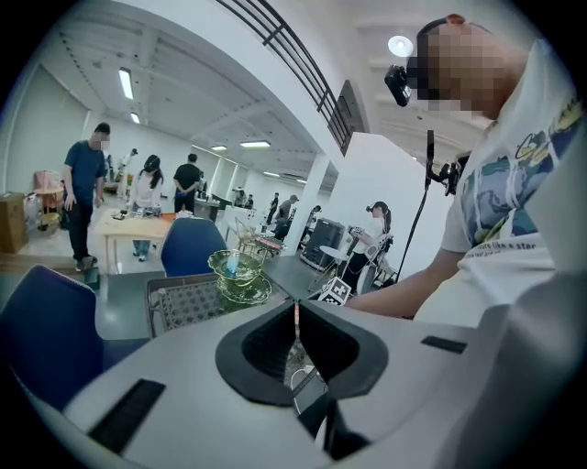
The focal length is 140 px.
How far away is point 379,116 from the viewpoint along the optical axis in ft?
13.88

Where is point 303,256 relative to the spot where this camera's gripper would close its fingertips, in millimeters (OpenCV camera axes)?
(177, 477, 3042)

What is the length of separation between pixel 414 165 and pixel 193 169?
194.50 inches

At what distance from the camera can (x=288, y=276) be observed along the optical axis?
2343 millimetres

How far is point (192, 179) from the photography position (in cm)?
242.2

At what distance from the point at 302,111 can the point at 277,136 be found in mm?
1518

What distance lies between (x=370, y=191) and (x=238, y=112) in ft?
11.29

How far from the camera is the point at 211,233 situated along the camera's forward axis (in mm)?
892

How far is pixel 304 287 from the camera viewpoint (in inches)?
85.45

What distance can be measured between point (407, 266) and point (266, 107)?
421.2 centimetres

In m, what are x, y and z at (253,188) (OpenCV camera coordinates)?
(-1.875, -2.032, 5.970)

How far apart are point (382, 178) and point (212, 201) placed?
4.49 metres

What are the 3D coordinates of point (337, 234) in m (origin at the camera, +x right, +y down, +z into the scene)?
(0.890, 0.022, 2.870)

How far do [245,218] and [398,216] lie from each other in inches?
186.32

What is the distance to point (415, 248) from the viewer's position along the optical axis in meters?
2.52

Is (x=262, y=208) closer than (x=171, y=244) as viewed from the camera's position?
No

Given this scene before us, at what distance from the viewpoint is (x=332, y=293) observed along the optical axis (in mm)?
387

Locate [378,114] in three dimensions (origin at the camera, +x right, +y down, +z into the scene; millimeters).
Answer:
(3399, -4842, 4126)

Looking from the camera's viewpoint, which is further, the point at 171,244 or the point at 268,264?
the point at 268,264

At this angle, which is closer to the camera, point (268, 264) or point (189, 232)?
point (189, 232)

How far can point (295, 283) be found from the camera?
219.5cm

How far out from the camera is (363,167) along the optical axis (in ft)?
10.30

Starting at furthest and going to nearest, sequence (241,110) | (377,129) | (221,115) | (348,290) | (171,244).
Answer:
(377,129), (221,115), (241,110), (171,244), (348,290)

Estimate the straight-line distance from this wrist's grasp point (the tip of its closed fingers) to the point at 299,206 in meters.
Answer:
2.98

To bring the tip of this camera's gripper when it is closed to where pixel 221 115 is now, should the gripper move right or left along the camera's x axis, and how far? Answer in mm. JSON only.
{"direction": "left", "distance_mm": 1768}

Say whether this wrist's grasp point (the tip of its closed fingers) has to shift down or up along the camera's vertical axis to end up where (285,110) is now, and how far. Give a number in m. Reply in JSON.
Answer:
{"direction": "up", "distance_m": 1.796}

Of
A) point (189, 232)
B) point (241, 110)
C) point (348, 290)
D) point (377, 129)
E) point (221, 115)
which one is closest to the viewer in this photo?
point (348, 290)
